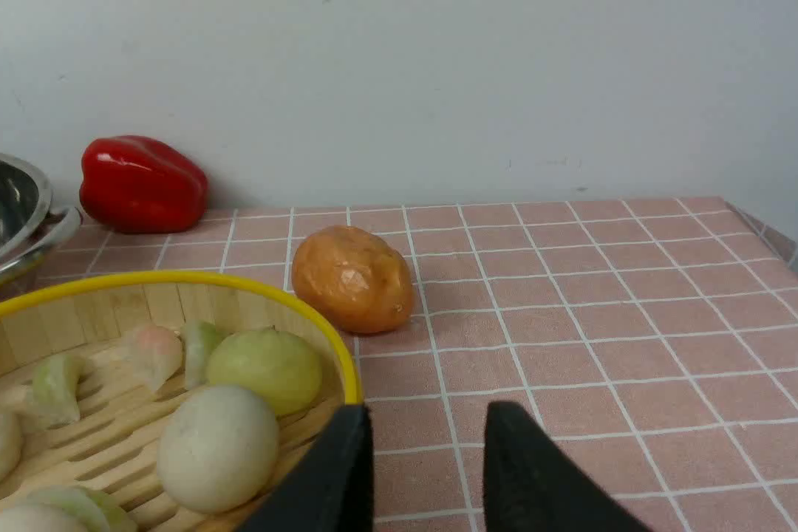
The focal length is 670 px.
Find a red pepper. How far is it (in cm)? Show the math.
Pixel: (145, 185)
Edges: (143, 137), (143, 233)
Size in the image = 233 - 137 = 96 px
Real size ≈ 7.5 cm
Depth = focal length * real size / size in the image = 670 * 7.5 / 96 = 52.3 cm
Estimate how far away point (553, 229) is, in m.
0.547
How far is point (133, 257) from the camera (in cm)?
50.8
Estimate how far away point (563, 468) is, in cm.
9.1
